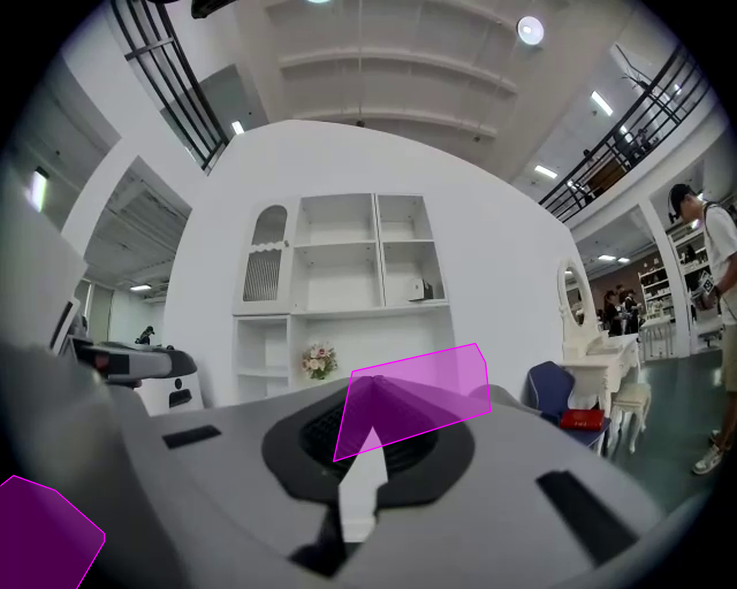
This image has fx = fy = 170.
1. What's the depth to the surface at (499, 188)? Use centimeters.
It's 132.8 cm away.
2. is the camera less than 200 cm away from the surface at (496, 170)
no
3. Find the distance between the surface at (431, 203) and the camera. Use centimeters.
116.5 cm.
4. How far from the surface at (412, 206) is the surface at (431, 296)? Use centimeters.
About 56.0 cm.
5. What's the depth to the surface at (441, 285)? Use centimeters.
75.9 cm from the camera.
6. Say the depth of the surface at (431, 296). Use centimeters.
Approximately 78.4 cm.
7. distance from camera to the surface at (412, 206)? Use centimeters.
96.0 cm from the camera.
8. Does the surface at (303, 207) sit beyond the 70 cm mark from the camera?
yes
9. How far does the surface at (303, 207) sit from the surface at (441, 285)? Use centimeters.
84.7 cm or so.
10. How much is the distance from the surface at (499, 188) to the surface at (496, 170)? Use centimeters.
Around 454.9 cm.
